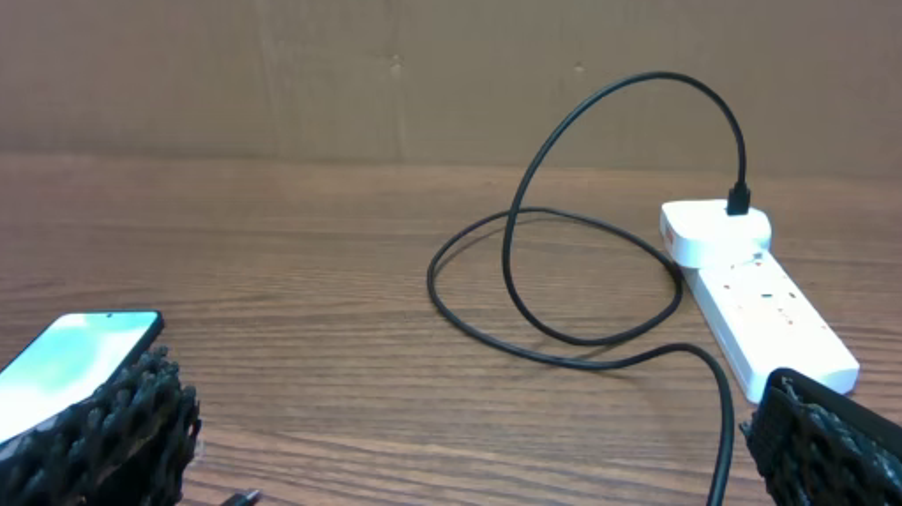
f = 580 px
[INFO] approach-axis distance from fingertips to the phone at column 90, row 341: 8.7 inches.
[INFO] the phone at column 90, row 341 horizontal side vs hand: Left.
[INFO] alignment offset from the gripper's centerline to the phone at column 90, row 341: 10.2 inches to the left, 6.9 inches down.
